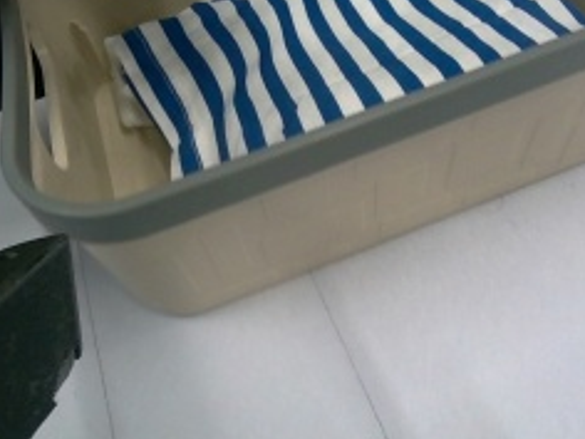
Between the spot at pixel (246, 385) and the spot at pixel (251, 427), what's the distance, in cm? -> 1.6
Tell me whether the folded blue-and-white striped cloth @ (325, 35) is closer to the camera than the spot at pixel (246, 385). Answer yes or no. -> No
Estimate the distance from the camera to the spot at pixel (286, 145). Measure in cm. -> 14.8
